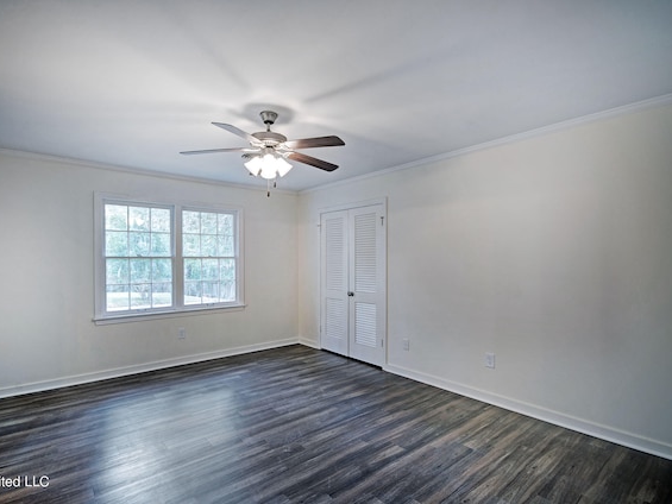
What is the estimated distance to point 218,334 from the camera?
505 centimetres

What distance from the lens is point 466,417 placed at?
10.6 ft

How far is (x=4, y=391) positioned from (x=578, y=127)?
5866 millimetres

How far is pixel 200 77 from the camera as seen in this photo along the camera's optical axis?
221 centimetres

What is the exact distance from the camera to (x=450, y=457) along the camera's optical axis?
102 inches

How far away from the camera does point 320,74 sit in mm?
2205

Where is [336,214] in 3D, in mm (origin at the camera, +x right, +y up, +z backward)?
(-6, 545, -5259)

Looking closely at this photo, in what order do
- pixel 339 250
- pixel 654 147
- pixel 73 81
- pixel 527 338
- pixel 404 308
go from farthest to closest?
pixel 339 250
pixel 404 308
pixel 527 338
pixel 654 147
pixel 73 81

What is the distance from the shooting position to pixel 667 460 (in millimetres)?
2560

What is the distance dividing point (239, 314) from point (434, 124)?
12.2 feet

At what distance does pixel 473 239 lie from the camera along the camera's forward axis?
146 inches

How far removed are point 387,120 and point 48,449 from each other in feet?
11.7

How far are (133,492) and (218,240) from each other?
348 centimetres

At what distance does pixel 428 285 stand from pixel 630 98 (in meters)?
2.34

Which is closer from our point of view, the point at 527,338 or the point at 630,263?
the point at 630,263

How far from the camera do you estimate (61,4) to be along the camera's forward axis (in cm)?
156

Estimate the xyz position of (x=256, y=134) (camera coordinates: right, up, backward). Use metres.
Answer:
(-0.56, 0.83, -2.53)

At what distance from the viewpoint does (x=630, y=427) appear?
2743mm

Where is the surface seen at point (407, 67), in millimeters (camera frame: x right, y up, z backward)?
(418, 1090, -2140)

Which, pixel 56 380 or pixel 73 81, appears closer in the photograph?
pixel 73 81

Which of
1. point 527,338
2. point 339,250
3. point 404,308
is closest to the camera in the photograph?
point 527,338

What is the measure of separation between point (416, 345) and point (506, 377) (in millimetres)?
1023
